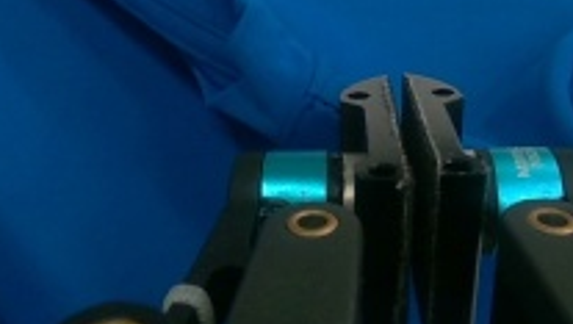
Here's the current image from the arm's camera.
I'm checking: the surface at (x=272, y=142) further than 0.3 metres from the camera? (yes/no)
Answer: no
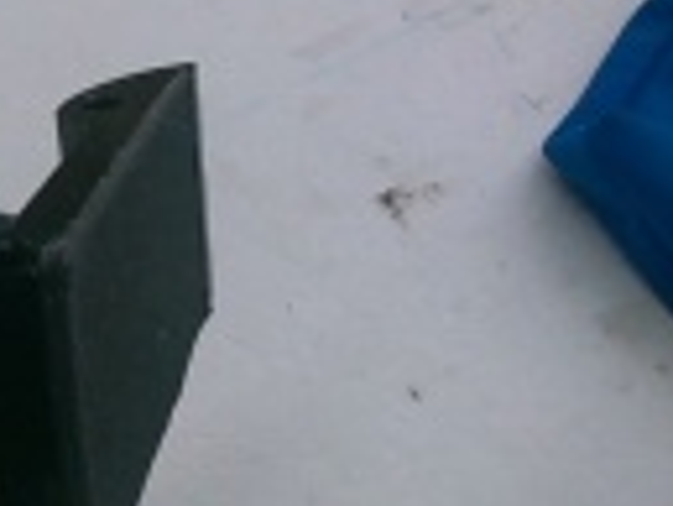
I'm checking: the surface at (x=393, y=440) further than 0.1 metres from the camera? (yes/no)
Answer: yes
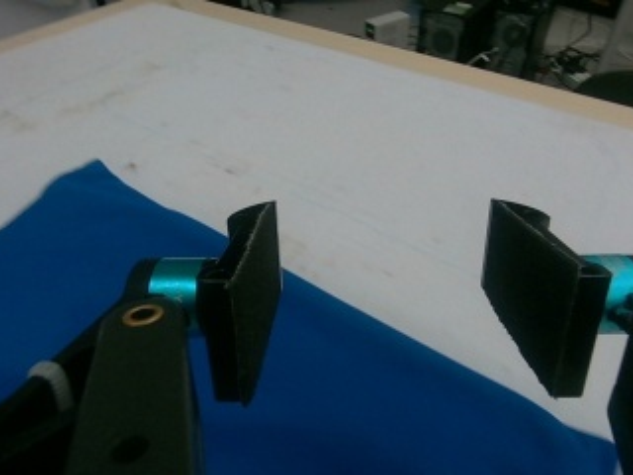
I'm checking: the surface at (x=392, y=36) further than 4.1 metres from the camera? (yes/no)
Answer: no
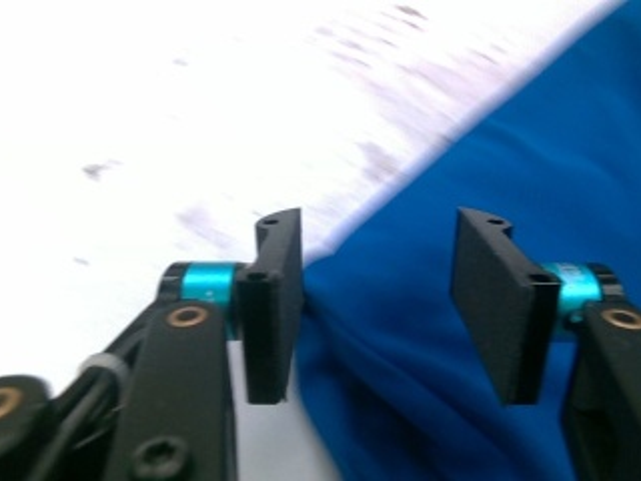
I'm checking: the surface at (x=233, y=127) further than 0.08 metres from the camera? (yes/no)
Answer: yes
